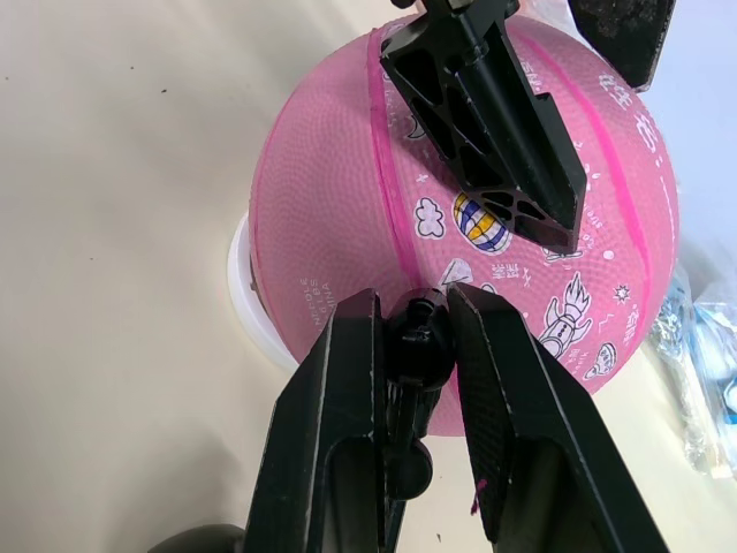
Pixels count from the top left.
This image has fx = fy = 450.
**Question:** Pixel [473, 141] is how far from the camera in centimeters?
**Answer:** 10.4

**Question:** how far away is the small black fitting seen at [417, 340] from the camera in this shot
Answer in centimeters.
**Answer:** 8.8

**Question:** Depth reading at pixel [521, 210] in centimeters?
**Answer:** 11.2

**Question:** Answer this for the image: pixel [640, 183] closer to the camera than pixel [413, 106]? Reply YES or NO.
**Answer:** NO

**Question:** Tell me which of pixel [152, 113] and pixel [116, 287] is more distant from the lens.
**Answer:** pixel [152, 113]

